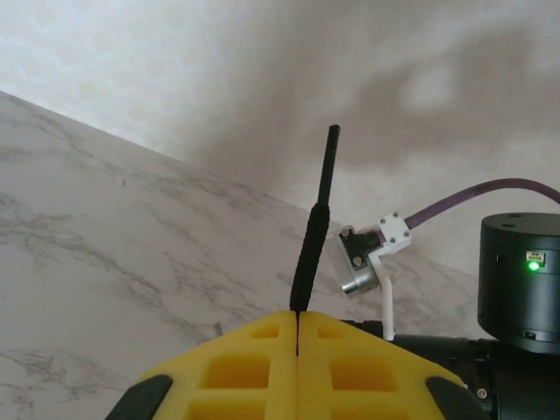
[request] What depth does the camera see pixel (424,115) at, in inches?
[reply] Somewhere near 23.1 inches.
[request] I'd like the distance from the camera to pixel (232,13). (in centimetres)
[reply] About 47.1 centimetres.
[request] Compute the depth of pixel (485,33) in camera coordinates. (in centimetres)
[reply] Estimated at 50.7 centimetres.
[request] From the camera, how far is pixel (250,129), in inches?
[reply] Its depth is about 22.9 inches.
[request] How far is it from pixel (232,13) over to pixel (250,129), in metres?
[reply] About 0.160 metres.
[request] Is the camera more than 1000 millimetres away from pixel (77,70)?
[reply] No.
